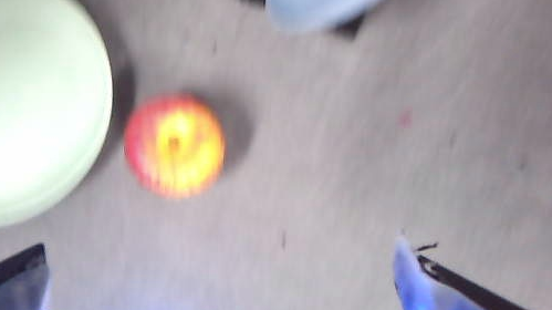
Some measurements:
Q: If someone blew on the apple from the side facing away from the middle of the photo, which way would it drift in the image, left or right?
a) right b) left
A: a
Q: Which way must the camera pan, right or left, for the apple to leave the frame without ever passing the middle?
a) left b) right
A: b
